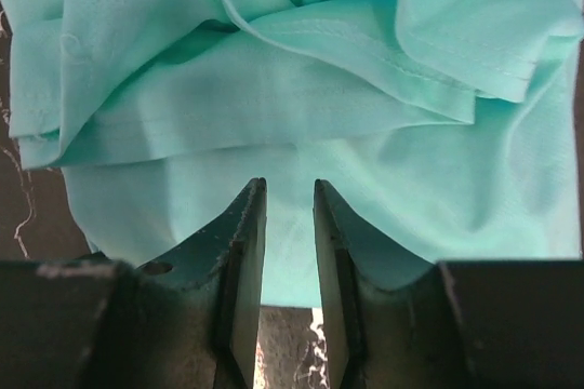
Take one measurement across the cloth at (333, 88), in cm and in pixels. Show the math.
Physical size ≈ 20.3 cm
Edge pixels: (11, 88), (573, 88)
Size in the image = 573 − 11 = 562 px
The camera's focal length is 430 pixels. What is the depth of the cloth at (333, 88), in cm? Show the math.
Depth = focal length × physical size ÷ size in the image = 430 × 20.3 ÷ 562 = 15.5 cm
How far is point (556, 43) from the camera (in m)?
0.144
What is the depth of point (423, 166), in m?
0.166
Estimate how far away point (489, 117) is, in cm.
15.6
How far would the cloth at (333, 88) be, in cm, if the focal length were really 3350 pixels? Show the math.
Depth = focal length × physical size ÷ size in the image = 3350 × 20.3 ÷ 562 = 121.0 cm
